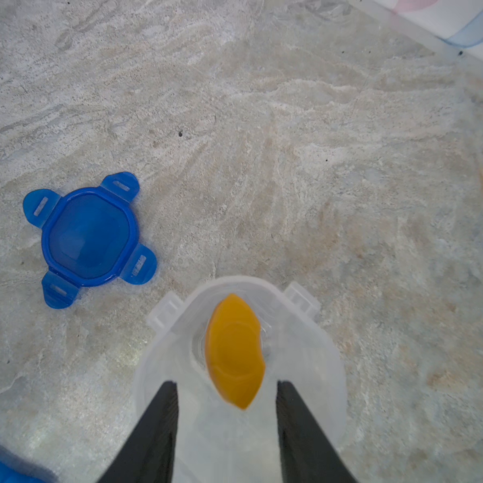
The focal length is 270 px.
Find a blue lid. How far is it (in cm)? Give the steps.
Location: (92, 247)
Edges: (42, 250), (138, 228)
Size in the image = sqrt((138 - 42)^2 + (250 - 228)^2) = 98 px
Real size: about 8.6 cm
Depth = focal length * real size / size in the image = 270 * 8.6 / 98 = 23.7 cm
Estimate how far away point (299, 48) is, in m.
0.299
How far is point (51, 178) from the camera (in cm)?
26.3
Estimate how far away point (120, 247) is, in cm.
24.8
